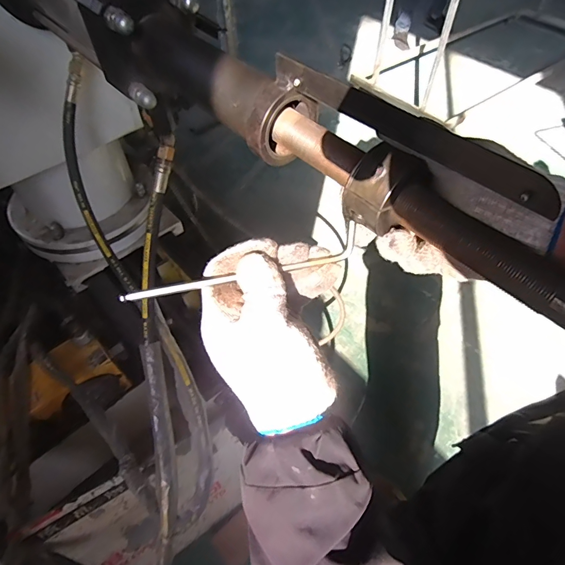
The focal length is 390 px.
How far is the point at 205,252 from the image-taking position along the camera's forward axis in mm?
1191

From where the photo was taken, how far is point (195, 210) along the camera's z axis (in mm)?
1345

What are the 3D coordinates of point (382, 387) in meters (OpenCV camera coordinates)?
(0.376, 0.396, 1.475)

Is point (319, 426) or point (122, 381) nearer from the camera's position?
point (319, 426)

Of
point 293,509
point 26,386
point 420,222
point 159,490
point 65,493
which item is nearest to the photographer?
point 293,509

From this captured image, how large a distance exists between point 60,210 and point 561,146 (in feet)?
8.68

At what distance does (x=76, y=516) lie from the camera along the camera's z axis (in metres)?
0.80

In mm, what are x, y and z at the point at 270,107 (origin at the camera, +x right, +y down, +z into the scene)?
(-10, -147, 330)

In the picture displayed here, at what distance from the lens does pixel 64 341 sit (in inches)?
39.63

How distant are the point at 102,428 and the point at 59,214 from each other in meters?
0.54

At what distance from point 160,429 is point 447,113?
8.360 ft

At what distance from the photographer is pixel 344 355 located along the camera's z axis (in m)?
1.53

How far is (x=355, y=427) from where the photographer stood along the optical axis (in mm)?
1429

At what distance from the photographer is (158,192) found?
0.60m

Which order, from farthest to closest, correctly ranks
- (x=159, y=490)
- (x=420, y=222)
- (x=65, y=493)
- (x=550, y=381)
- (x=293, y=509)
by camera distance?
(x=550, y=381), (x=65, y=493), (x=159, y=490), (x=420, y=222), (x=293, y=509)

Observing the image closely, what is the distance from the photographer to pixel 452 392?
1.44m

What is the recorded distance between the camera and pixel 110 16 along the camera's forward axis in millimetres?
400

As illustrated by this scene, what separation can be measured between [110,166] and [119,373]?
1.816 ft

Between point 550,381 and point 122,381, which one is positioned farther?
point 550,381

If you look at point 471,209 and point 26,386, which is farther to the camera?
point 26,386

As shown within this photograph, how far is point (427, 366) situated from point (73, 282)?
3.985 ft

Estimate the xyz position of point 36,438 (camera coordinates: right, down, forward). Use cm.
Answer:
(-60.2, 38.2, 96.0)

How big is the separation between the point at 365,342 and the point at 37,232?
1.16 meters
